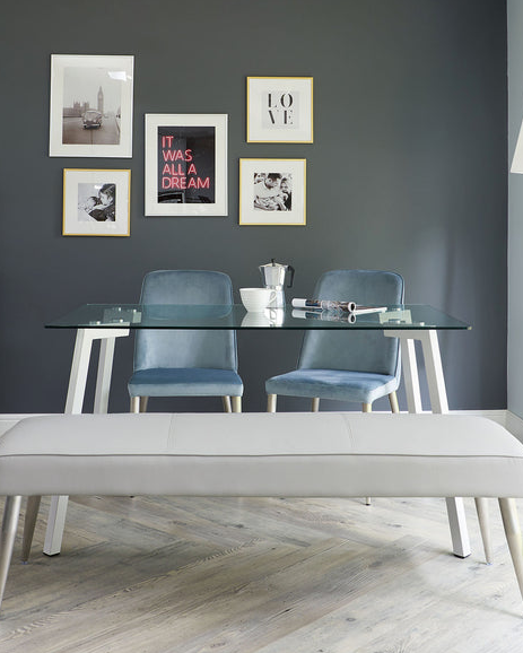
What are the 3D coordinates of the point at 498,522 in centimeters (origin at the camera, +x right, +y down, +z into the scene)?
(87, 72, 294)

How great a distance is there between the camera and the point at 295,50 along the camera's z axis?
412 centimetres

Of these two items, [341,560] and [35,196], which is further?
[35,196]

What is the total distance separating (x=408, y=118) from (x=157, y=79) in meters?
1.30

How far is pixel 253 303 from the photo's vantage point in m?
2.99

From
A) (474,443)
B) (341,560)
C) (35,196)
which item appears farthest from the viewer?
(35,196)

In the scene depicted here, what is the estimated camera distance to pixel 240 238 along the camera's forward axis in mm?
4162

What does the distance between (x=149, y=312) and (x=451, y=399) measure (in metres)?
2.05

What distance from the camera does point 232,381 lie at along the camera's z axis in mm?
3298

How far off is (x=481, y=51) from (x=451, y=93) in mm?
269

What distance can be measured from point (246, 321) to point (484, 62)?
2.35 m

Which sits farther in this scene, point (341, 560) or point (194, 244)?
point (194, 244)

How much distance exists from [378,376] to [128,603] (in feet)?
5.05

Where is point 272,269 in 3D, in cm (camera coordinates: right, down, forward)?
(4, -23, 318)

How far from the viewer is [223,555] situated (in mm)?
2625

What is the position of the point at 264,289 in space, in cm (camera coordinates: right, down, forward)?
(1, -14, 298)

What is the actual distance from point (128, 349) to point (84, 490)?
6.88 feet

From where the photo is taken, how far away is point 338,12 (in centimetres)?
412

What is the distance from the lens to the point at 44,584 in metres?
2.36

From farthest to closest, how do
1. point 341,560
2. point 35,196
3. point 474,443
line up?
point 35,196
point 341,560
point 474,443

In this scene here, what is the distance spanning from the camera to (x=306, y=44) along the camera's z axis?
412 centimetres

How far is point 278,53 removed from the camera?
411cm

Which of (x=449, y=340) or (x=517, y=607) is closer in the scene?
(x=517, y=607)
